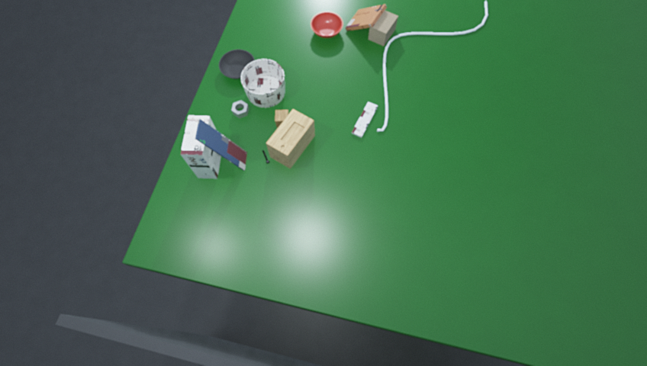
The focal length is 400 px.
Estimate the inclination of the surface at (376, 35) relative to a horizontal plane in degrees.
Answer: 90
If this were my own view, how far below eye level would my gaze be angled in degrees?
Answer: 67
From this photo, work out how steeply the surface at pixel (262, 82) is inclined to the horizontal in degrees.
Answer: 0
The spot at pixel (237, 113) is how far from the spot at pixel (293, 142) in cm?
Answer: 19.5
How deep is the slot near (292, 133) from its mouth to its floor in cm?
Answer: 0.6
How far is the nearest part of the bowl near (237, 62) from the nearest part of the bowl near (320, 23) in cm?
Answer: 18.8
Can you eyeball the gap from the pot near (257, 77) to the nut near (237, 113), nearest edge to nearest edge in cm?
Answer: 1.6
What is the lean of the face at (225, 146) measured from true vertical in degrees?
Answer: 26
